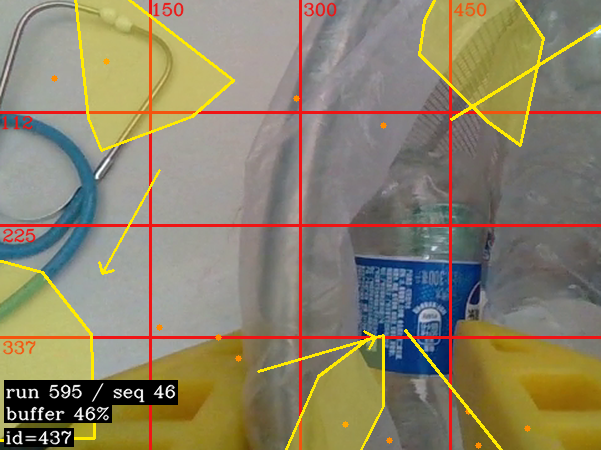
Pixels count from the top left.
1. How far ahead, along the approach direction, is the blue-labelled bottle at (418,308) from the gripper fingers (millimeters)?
78 mm or so.
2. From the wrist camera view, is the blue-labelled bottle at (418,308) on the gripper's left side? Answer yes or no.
No
